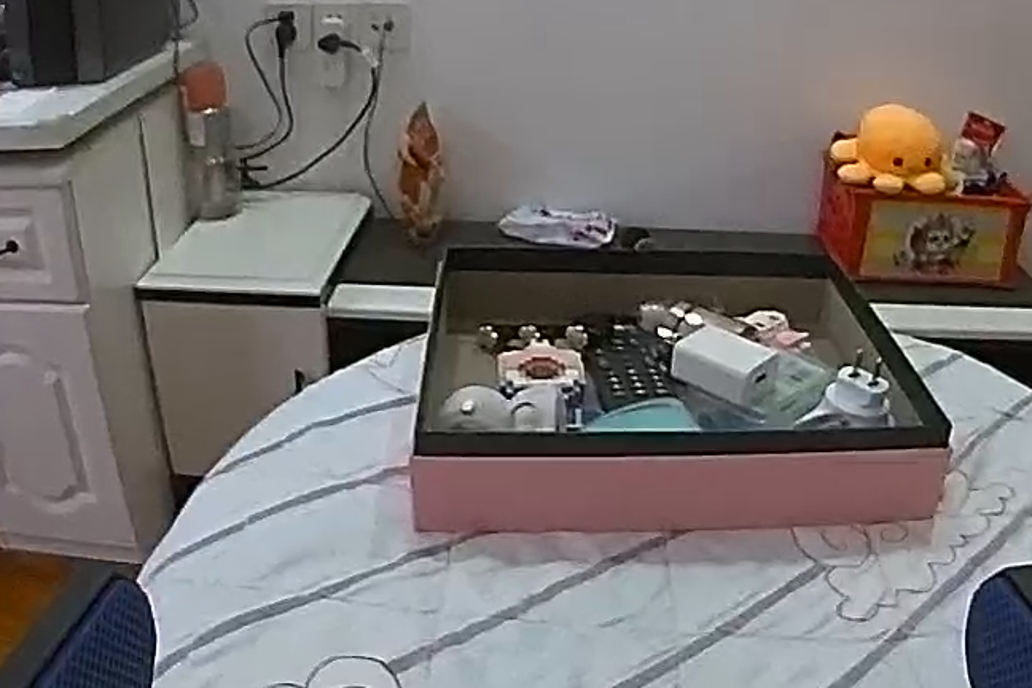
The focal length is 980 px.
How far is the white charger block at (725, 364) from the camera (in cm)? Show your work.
Real span ≈ 5.9 cm
Edges: (674, 344), (770, 382)
Span in pixels = √((770 - 674)² + (382 - 344)²) = 103 px
Depth = focal length × real span / span in pixels = 980 × 5.9 / 103 = 56.1 cm
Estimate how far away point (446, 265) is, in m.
0.684
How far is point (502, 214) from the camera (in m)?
1.765
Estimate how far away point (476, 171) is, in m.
1.735
